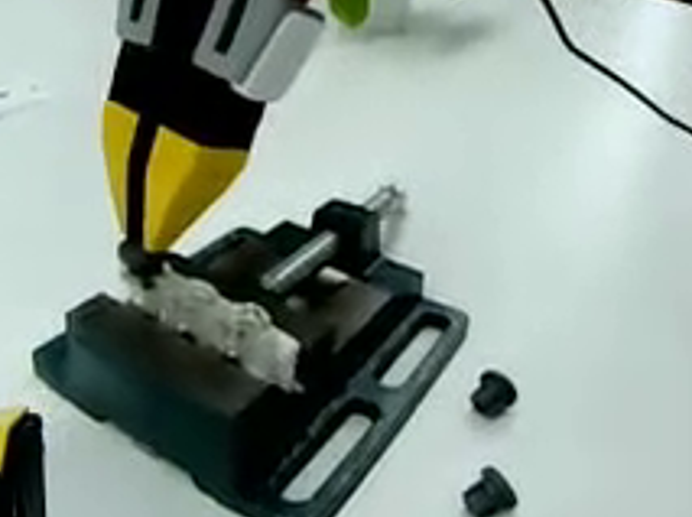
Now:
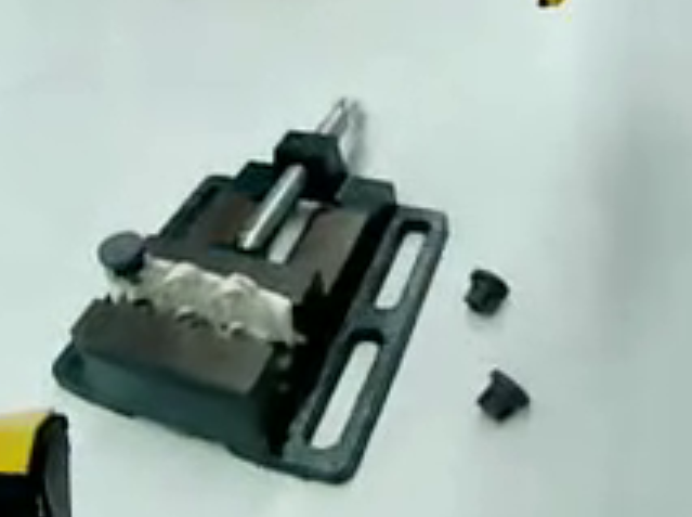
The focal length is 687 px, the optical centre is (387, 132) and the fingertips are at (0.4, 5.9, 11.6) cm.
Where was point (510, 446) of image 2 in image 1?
out of view
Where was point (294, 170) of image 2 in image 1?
[327, 236]
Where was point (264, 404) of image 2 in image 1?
[244, 442]
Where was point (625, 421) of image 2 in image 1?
out of view
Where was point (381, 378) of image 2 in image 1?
[369, 451]
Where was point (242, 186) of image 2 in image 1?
[271, 241]
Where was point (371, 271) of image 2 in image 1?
[383, 349]
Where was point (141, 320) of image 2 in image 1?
[142, 327]
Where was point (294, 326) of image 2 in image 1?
[295, 372]
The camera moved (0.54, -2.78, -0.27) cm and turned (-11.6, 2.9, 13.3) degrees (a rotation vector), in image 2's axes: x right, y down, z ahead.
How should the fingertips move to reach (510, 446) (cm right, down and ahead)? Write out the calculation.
In image 1: out of view, so can't triangulate
Depth ≈ 23.2 cm
Right of the camera ≈ 4.5 cm
Down from the camera ≈ 11.6 cm
Offset = (right, down, depth) - fingertips = (4.5, 11.6, 23.2) - (0.4, 5.9, 11.6) = (4.1, 5.7, 11.6) cm
Would the fingertips close on that exact spot? no
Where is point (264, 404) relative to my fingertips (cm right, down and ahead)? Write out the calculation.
In image 1: (244, 442)
Lens distortion: noticeable, but triangulation still works here
Corrected for the turn = (244, 442) rotated by (11.6, -2.9, -13.3) degrees = (274, 316)
Disparity in y = 316 - 404 = -88 px
Pixels from centre = 316 - 132 = 184 px
Depth = (focal length × move down - pixels from centre × move ahead) / disparity = (687 × (-2.78) - 184 × (-0.27)) / (-88) = (-1909.86 - (-49.68)) / (-88) = -1860.18 / (-88) = 21.1 cm
Right of the camera ≈ -4.0 cm
Down from the camera ≈ 9.0 cm
Offset = (right, down, depth) - fingertips = (-4.0, 9.0, 21.1) - (0.4, 5.9, 11.6) = (-4.4, 3.1, 9.5) cm
Would the fingertips close on that exact spot? no
